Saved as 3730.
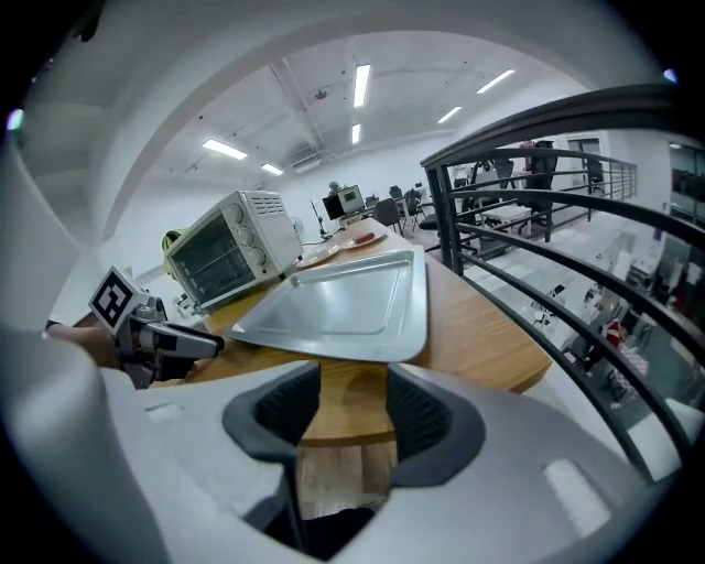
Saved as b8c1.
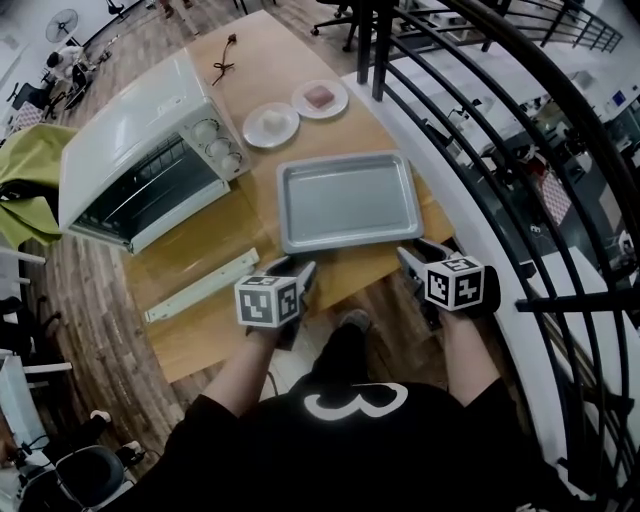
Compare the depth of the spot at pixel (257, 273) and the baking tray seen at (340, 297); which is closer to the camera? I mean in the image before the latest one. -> That's the baking tray seen at (340, 297).
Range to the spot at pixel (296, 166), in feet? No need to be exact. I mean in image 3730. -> Its depth is about 15 feet.
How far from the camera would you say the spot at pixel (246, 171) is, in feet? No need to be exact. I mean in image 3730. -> About 12 feet.
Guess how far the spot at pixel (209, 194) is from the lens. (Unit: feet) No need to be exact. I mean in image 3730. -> I'd say 10 feet.
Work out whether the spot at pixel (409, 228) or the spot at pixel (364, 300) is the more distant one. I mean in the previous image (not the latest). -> I think the spot at pixel (409, 228).
